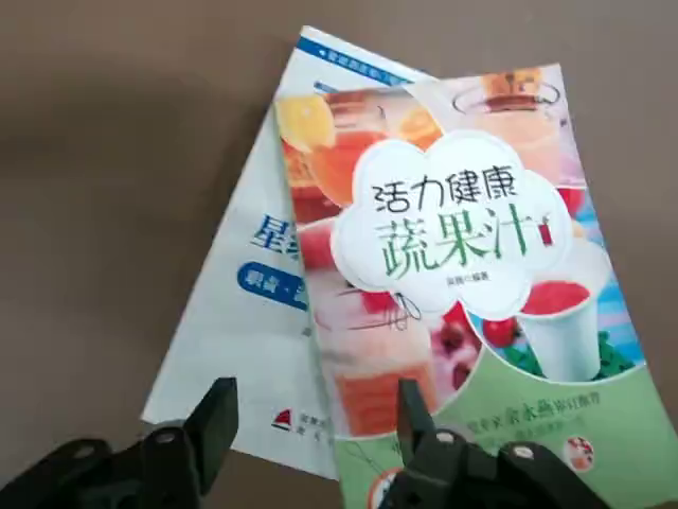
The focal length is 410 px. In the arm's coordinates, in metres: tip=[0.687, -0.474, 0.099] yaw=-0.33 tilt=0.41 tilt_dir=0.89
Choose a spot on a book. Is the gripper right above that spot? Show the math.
Book: at (460, 278)
Spot straight below the gripper: (309, 387)
Offset right in the picture ≈ 0.082 m
Offset up in the picture ≈ 0.059 m
Picture right, in the arm's axes = (cos(yaw), sin(yaw)) = (cos(-0.33), sin(-0.33)) = (0.946, -0.324)
Picture up, in the arm's axes = (-sin(yaw), cos(yaw)) = (0.324, 0.946)
Move = offset right × picture right + offset up × picture up = 0.082 × (0.946, -0.324) + 0.059 × (0.324, 0.946) = (0.097, 0.029) m
Goal = tip + move = (0.687, -0.474) + (0.097, 0.029) = (0.784, -0.445) m
Distance to move = √(0.097² + 0.029²) = 0.101 m
Lined up (within 0.02 m)? 0.101 ≥ 0.02, so no
